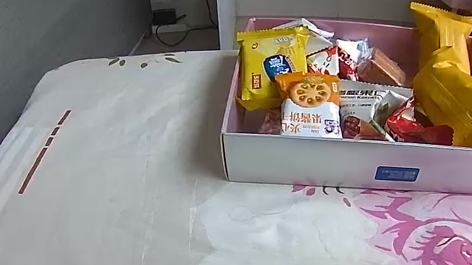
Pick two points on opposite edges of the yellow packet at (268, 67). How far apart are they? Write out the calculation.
Actual size ≈ 5.5 cm
Opposite edges: (240, 68), (306, 67)
Size in the image = √((306 − 240)² + (68 − 67)²) = 66 px
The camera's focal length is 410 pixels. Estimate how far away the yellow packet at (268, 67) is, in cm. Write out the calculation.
Distance from the camera = focal length × actual size / size in the image = 410 × 5.5 / 66 = 34.2 cm
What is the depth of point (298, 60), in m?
0.325
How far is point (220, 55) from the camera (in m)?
0.439
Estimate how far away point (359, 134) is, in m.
0.286
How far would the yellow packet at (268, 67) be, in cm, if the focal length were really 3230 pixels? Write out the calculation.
Distance from the camera = focal length × actual size / size in the image = 3230 × 5.5 / 66 = 269.2 cm
